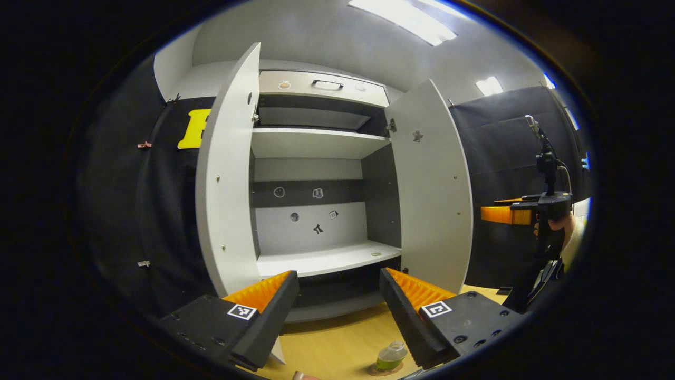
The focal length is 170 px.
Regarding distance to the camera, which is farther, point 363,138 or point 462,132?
point 462,132

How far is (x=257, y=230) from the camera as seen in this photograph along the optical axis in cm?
63.1

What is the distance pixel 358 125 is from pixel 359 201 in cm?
42.4

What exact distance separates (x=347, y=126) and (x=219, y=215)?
744 millimetres

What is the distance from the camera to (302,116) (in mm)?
639

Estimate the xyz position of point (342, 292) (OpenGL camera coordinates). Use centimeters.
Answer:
(2.5, -46.8, -58.0)

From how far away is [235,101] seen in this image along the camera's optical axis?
0.699 ft

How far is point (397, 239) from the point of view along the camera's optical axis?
0.57 m

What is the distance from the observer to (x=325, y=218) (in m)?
0.74

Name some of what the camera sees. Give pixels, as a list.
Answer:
- round coaster (379, 373)

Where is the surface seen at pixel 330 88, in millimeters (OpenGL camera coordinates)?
(-20, 426, -512)

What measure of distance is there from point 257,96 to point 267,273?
59.7cm

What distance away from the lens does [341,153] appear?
71.3 cm

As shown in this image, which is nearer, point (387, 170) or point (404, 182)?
point (404, 182)

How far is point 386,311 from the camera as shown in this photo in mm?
519

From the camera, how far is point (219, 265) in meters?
0.14

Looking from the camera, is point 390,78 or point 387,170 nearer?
point 387,170

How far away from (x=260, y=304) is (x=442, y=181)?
0.46m
